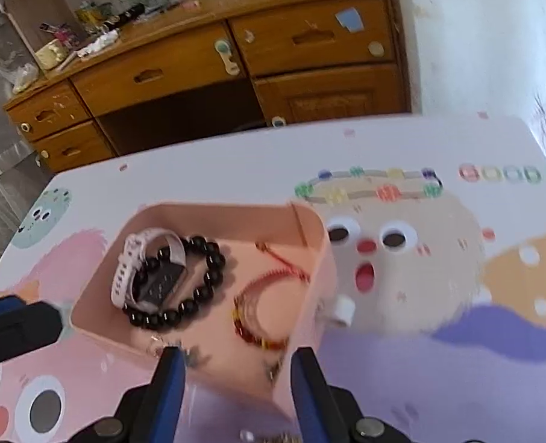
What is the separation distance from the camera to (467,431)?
6.41 inches

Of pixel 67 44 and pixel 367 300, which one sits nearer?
pixel 367 300

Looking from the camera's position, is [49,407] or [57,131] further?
[57,131]

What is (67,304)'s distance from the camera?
0.317 meters

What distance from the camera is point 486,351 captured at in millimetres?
192

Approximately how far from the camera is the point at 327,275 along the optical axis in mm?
228

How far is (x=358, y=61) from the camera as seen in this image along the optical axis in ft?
2.410

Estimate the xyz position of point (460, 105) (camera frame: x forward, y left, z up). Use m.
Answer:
(0.402, -0.234, 0.149)

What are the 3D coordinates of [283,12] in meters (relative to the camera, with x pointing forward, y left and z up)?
(0.678, -0.031, 0.434)

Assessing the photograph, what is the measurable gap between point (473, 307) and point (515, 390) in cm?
6.4

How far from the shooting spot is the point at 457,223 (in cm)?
26.3

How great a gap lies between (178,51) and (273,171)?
23.03 inches

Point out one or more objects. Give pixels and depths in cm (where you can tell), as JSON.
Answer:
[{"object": "white watch", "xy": [131, 268], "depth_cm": 24.9}, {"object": "red bracelet", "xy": [254, 322]}, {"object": "pink tray", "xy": [311, 322], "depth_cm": 20.7}, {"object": "black bead bracelet", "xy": [212, 277]}]

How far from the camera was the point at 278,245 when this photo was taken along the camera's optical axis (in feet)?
0.955

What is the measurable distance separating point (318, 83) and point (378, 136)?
1.604ft

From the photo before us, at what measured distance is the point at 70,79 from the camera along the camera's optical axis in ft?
2.839

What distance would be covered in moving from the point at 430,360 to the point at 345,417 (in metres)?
0.146

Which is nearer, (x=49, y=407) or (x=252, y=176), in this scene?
(x=49, y=407)
